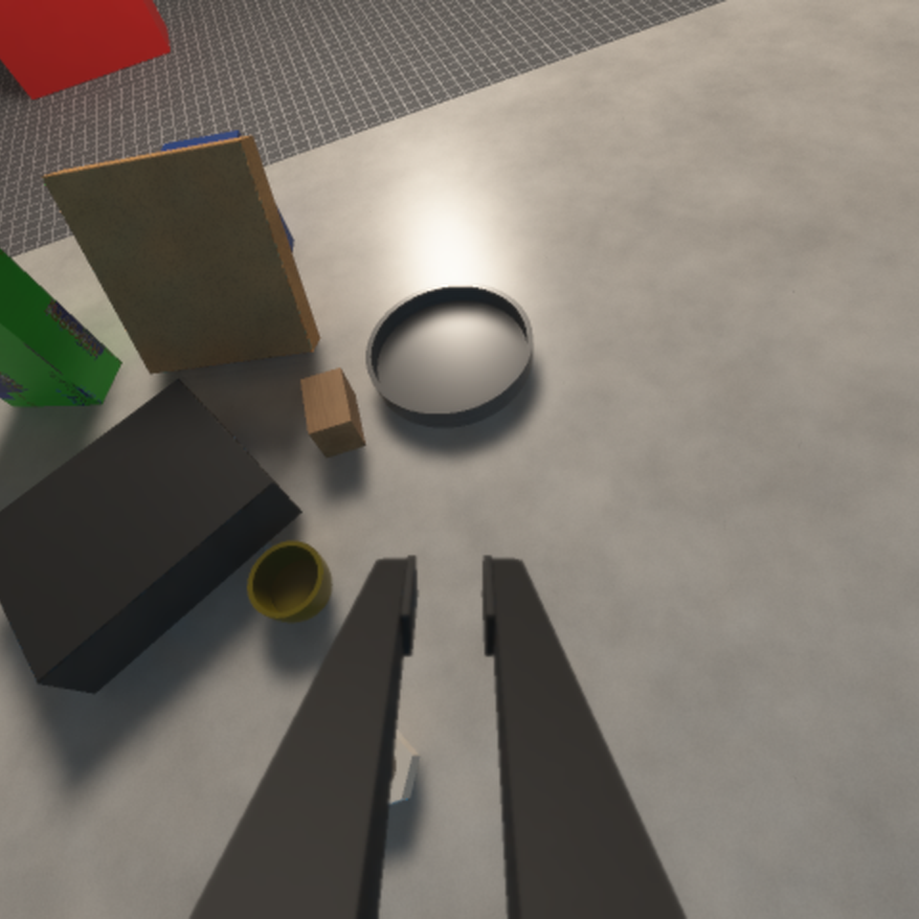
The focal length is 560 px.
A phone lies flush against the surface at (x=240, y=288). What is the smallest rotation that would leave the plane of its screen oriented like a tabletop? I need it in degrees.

66

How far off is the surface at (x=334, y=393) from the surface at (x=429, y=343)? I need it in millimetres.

68

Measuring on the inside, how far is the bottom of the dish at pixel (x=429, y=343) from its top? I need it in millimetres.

11

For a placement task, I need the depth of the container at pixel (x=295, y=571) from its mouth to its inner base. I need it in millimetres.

15

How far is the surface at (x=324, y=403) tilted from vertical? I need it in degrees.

90

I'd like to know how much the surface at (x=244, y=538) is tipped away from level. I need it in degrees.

90

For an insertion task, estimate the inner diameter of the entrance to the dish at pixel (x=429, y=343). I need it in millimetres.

87

